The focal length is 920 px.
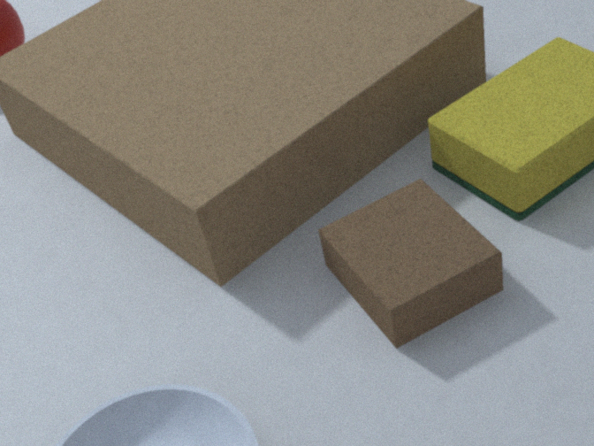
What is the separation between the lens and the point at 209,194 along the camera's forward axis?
49.4cm

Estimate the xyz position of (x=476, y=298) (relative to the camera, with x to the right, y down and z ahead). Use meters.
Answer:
(0.094, 0.039, 0.481)

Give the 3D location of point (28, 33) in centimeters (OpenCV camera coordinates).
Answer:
(-22.9, -16.2, 78.8)

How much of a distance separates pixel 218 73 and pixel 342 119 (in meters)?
0.093

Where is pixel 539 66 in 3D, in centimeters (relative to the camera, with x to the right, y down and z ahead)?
(14.8, -9.5, 56.2)

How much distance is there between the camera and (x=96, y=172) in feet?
1.893

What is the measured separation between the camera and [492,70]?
0.634 meters

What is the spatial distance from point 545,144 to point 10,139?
0.385 metres

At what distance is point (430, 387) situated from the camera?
17.78 inches

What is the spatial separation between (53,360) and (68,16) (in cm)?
39.1

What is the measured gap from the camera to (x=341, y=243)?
1.616ft

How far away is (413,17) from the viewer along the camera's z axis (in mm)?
588

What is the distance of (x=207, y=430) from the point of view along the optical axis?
1.459ft

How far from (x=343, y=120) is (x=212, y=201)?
0.098m

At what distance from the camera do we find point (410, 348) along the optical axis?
471 millimetres

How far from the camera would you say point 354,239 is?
493 mm

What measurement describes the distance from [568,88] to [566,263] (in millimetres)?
112

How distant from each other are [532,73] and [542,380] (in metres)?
0.203
